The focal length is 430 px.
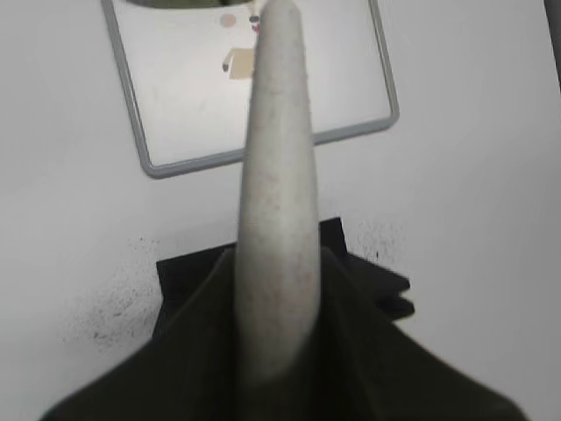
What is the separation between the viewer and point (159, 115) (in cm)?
34.1

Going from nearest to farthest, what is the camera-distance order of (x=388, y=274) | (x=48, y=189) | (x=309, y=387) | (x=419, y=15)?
(x=309, y=387) < (x=388, y=274) < (x=48, y=189) < (x=419, y=15)

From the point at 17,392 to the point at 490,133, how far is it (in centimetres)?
44.7

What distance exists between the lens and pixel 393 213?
0.380 metres

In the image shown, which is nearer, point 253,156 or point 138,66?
point 253,156

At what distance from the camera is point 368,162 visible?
376 mm

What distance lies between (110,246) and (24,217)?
0.065 metres

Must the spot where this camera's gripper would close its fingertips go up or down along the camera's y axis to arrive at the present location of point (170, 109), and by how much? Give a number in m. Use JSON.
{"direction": "up", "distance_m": 0.093}

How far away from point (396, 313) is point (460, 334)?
174 mm

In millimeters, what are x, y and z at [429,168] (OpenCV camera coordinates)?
(131, -23, 385)

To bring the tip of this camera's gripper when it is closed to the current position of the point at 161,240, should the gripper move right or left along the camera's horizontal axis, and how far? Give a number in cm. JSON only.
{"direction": "left", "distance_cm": 9.6}

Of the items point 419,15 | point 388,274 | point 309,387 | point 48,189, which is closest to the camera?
point 309,387

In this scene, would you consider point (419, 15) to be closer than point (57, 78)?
No

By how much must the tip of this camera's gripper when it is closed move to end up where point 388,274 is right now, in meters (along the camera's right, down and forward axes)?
(0.070, 0.027, 0.157)

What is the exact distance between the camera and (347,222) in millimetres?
374

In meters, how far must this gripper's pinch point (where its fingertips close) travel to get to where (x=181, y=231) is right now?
0.243

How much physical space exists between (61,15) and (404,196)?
315mm

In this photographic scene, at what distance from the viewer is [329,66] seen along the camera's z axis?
36.4cm

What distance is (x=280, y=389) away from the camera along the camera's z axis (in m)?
0.081

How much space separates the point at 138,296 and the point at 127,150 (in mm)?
117

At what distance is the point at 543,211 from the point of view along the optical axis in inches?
15.85

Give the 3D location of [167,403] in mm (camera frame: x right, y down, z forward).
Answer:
(-15, 28, 57)

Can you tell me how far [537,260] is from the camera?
402 mm

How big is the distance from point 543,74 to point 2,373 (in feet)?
1.715

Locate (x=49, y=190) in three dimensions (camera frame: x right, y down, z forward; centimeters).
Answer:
(-17.9, -0.3, 33.3)

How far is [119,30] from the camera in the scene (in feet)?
1.101

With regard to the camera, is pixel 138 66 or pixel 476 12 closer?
pixel 138 66
